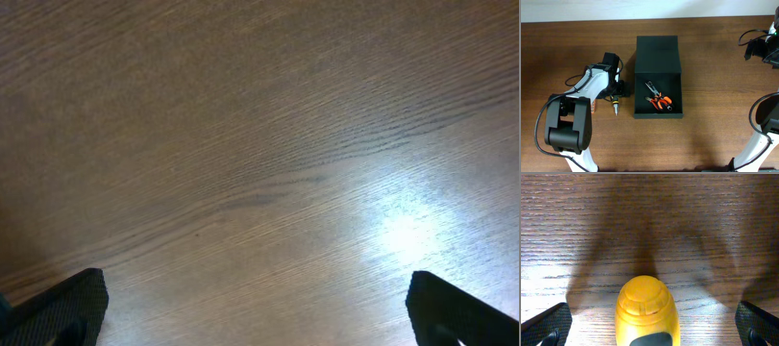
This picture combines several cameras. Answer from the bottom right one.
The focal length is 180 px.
### Distance, please: fingertips to the yellow handle near (645, 305). Measure in cm.
around 3.0 cm

